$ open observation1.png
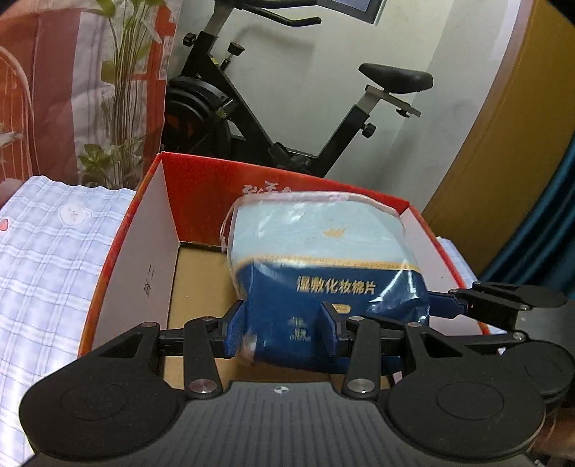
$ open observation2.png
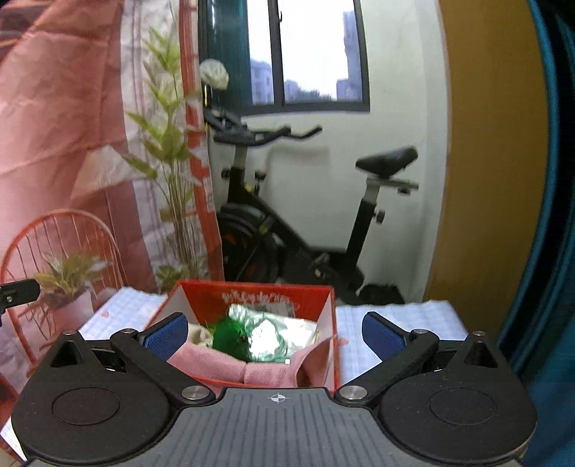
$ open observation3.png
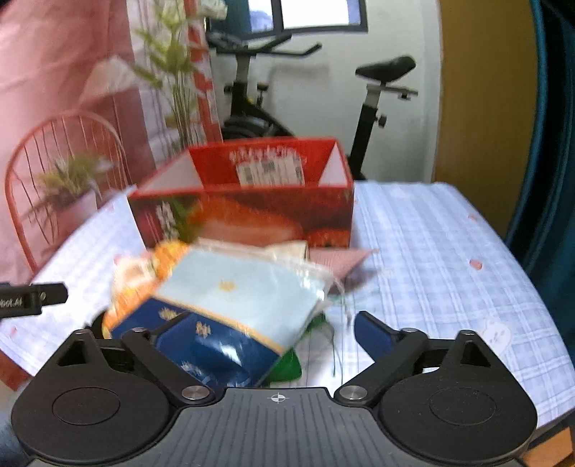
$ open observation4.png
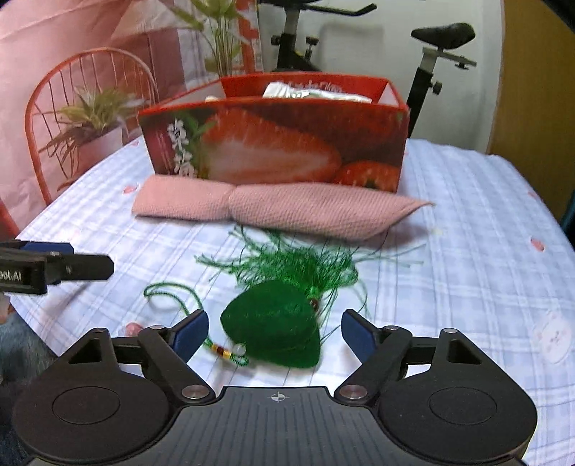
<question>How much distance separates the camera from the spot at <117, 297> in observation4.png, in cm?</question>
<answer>24.3 cm</answer>
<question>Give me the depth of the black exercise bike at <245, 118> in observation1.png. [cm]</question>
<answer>86.0 cm</answer>
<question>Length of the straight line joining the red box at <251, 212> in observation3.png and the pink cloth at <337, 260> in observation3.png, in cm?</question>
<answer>12.6 cm</answer>
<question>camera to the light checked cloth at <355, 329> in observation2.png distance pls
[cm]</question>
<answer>58.8 cm</answer>
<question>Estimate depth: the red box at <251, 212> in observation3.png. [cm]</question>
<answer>33.8 cm</answer>
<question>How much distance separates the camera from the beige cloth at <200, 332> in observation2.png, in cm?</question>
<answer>46.6 cm</answer>
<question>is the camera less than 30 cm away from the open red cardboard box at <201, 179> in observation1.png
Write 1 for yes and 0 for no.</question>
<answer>1</answer>
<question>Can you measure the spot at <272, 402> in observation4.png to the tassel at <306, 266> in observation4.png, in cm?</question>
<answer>19.3 cm</answer>
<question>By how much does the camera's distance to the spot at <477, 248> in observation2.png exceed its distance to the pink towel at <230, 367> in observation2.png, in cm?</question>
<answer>17.8 cm</answer>
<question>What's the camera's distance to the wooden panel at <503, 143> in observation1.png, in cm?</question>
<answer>44.4 cm</answer>
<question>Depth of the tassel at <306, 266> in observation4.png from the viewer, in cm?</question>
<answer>24.3 cm</answer>
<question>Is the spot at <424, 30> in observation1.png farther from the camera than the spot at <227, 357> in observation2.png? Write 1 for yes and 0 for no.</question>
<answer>1</answer>
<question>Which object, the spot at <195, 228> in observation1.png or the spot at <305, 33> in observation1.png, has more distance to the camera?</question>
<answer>the spot at <305, 33> in observation1.png</answer>
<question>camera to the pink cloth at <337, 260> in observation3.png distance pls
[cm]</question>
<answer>33.9 cm</answer>
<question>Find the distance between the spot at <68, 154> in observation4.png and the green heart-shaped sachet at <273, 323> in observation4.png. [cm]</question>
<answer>75.1 cm</answer>
